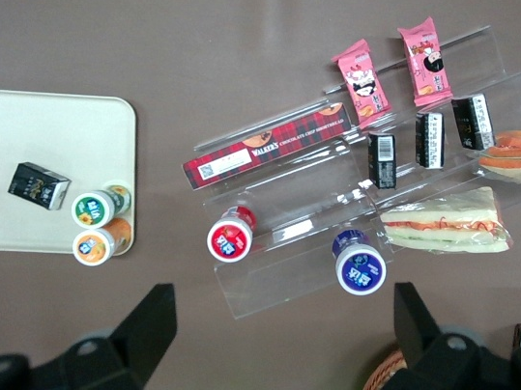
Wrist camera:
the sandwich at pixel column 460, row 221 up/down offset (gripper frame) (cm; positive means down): 4.9
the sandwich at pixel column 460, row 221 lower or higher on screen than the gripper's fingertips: higher
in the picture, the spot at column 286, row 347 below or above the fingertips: below
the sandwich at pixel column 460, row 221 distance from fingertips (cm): 31.2
